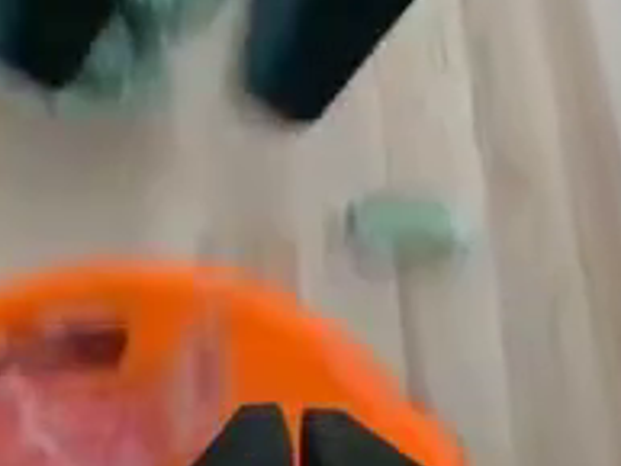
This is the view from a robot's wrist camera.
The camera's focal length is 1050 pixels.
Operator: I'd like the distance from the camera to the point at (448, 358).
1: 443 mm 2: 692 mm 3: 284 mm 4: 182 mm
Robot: 1
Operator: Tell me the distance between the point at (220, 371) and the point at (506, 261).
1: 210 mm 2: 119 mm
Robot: 1
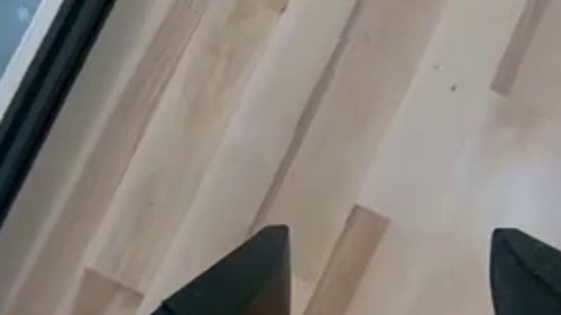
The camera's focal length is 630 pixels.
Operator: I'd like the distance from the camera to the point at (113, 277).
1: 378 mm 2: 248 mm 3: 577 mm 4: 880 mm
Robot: 1
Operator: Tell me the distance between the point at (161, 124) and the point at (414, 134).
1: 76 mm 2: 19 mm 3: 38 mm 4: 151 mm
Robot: 4
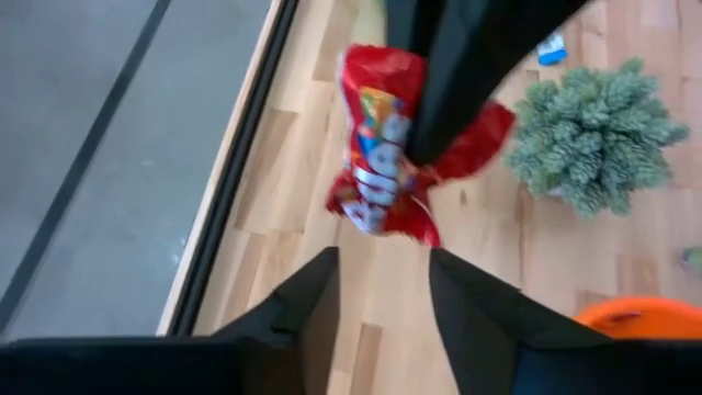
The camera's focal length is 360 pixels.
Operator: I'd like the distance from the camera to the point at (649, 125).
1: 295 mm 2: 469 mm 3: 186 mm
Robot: 1
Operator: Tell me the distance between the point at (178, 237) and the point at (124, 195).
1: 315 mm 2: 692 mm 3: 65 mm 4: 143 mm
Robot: 1
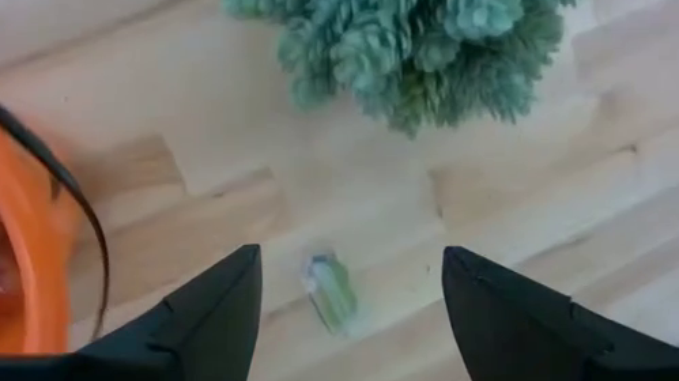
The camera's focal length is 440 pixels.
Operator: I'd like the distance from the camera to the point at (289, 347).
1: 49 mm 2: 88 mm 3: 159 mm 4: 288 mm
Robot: 4
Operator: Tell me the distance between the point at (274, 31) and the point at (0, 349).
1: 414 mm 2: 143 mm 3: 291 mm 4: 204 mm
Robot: 4
